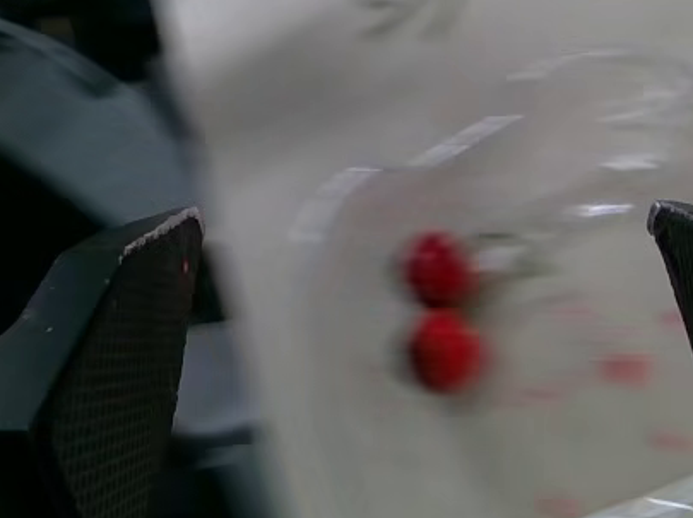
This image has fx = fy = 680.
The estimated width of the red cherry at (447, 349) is 3 cm.
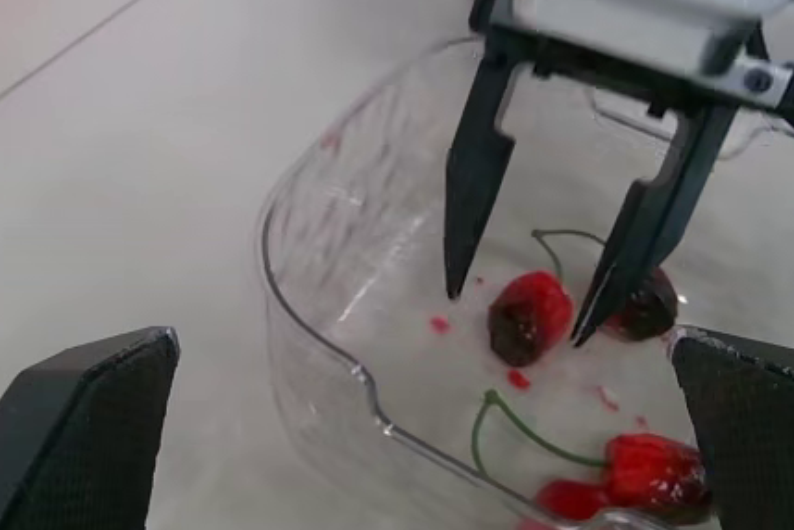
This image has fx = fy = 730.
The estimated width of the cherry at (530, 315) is 3 cm.
